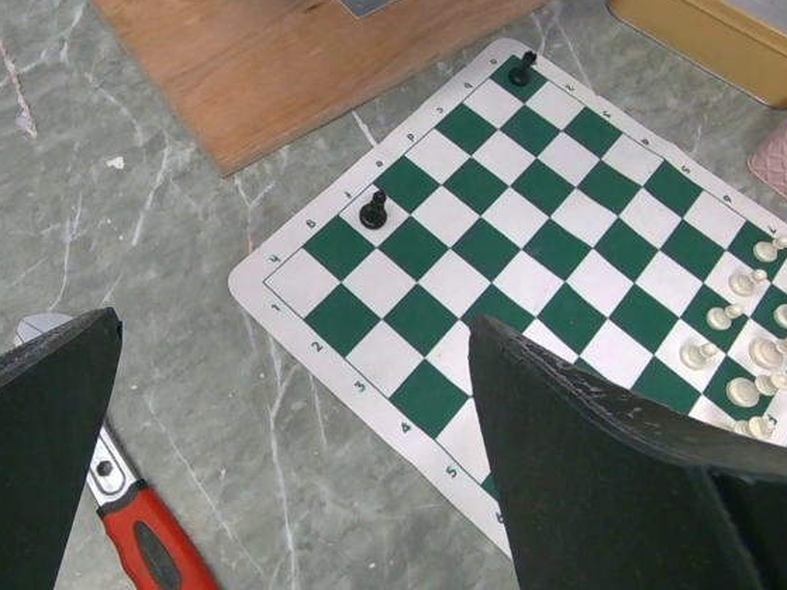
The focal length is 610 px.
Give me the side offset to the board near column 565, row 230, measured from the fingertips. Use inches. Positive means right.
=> +7.3
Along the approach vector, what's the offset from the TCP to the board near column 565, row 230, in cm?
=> 21.4
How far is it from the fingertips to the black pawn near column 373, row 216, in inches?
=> 11.3
